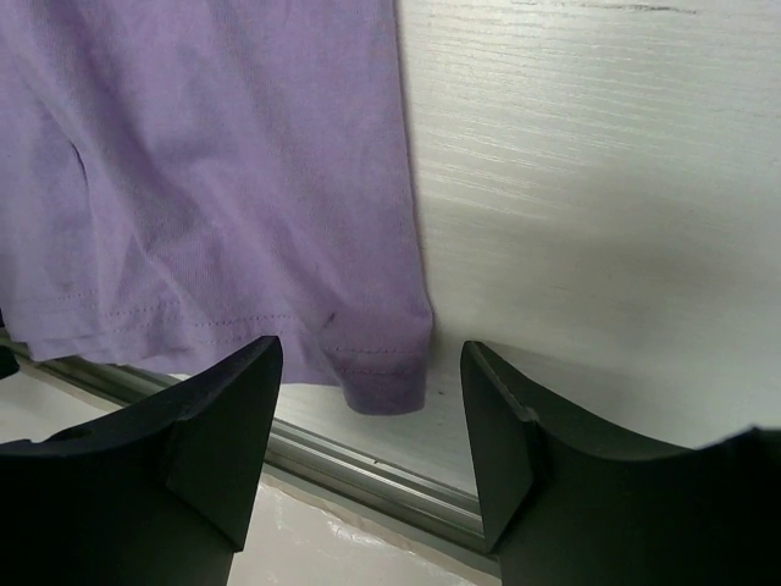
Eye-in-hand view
Operator: How far to the side of the end effector does the lilac t-shirt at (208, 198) lie (metres)? Roughly is fine.
Robot: Left: 0.06 m
Operator: How far forward, along the gripper's axis, is the lilac t-shirt from the tips of the jaws (metres)? Roughly is fine.
Robot: 0.05 m
